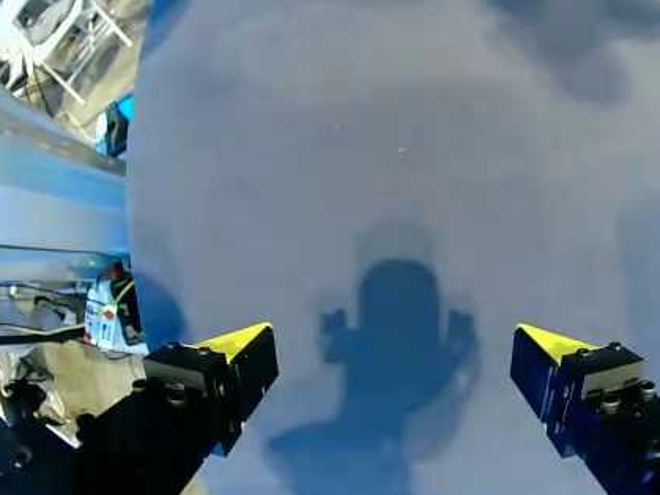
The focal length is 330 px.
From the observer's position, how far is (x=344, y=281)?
10.99 inches

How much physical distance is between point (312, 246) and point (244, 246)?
6.5 centimetres

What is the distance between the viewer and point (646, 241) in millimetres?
217

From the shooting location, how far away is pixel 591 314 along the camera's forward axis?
232mm

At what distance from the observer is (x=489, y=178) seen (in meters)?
0.254

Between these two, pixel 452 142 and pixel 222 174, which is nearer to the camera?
pixel 452 142

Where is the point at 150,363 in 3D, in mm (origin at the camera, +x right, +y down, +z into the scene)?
(-50, 32, 77)

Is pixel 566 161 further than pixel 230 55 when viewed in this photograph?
No

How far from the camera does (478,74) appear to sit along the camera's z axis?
0.837ft

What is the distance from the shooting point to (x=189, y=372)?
7.4 cm

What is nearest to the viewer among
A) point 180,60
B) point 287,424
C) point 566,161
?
point 566,161

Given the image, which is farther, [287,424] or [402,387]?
[287,424]

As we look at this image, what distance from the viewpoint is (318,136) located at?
285mm

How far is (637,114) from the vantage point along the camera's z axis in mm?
215

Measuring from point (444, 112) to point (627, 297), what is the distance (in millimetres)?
257

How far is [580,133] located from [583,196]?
0.208 feet

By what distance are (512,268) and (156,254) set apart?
1.137 ft

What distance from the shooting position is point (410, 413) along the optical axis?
0.875ft

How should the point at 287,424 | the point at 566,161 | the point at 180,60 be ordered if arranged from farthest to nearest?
1. the point at 180,60
2. the point at 287,424
3. the point at 566,161

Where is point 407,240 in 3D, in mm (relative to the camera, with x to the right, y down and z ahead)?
(64, -6, 269)

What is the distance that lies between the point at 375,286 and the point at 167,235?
0.710 ft

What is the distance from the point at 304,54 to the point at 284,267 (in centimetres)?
20.7

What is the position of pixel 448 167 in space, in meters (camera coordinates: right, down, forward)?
(0.099, -0.067, 0.262)
